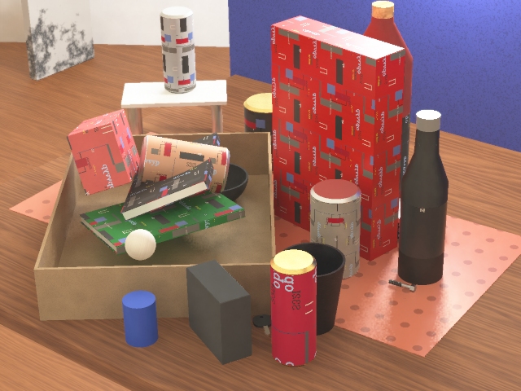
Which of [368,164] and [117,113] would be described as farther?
[117,113]

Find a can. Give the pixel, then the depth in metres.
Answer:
(293, 307), 1.300 metres

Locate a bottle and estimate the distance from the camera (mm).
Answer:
[423, 206], 1443 mm

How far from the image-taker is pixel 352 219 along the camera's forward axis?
147.2 centimetres

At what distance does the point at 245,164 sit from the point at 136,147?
172 mm

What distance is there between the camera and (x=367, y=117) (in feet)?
4.80

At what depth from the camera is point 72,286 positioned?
141.6cm

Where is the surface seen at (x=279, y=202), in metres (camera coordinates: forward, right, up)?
(1.657, 0.028, -0.010)

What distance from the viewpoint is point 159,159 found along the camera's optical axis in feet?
5.17

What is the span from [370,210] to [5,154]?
2.43 meters

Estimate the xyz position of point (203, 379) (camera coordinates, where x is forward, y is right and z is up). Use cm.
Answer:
(132.5, -6.6, -21.4)

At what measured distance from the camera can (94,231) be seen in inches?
60.78

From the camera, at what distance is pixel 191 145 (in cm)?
159.7

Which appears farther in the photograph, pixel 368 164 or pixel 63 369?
pixel 63 369

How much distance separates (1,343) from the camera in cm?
276.4

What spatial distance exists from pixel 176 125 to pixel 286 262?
734 mm

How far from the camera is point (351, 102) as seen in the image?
1476 mm

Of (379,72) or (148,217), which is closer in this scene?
(379,72)

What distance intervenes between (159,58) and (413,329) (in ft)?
10.59
